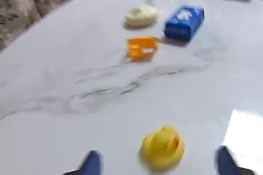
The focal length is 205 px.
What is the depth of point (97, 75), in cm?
25.6
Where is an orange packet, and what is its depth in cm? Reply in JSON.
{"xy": [142, 48], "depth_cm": 27.6}
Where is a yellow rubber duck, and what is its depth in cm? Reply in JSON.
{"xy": [163, 147], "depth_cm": 16.4}
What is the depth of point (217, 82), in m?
0.232
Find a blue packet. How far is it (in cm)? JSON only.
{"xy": [185, 23], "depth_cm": 28.2}
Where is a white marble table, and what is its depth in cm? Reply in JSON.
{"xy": [256, 71], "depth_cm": 24.2}
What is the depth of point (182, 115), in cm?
20.4
